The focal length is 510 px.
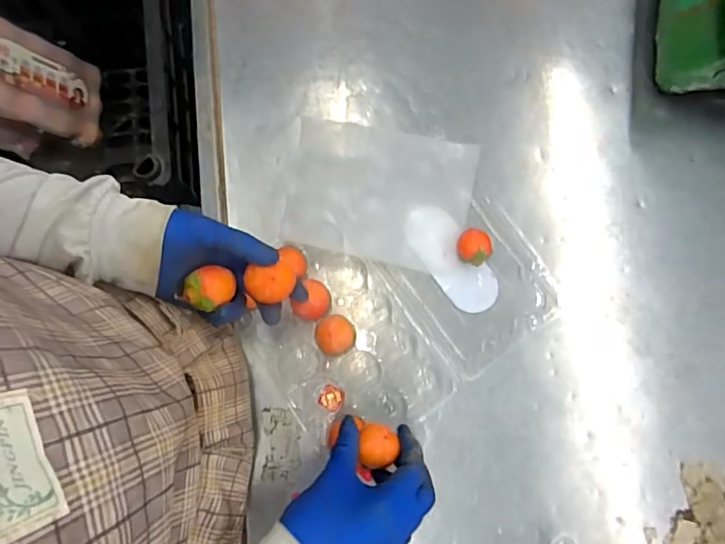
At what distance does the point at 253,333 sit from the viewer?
53.5 cm

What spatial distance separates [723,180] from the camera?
597 millimetres

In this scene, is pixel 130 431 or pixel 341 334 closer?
pixel 130 431

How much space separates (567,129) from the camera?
0.596 m

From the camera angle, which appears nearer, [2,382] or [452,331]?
[2,382]

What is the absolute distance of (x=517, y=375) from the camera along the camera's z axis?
1.787ft

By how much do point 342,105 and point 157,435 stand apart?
44.3 centimetres

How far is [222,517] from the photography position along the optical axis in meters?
0.398

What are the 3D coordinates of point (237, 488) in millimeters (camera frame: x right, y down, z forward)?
(-101, 174, 416)

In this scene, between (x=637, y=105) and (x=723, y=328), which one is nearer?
(x=723, y=328)

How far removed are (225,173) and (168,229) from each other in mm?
210

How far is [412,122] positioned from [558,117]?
0.567ft

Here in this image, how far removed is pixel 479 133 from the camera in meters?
0.594

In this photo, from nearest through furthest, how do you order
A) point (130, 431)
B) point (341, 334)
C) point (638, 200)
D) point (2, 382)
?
point (2, 382) < point (130, 431) < point (341, 334) < point (638, 200)

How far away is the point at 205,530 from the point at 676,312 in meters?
0.514

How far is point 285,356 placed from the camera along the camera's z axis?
0.535 meters

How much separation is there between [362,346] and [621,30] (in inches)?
19.93

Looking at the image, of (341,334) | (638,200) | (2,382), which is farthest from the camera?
(638,200)

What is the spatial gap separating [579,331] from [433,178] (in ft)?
0.757

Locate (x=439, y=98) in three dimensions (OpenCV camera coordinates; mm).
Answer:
(91, -204, 605)

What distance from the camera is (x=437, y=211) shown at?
567mm

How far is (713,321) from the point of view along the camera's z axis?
55.4 cm

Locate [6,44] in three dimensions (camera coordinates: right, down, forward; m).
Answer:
(-0.459, -0.293, 0.674)
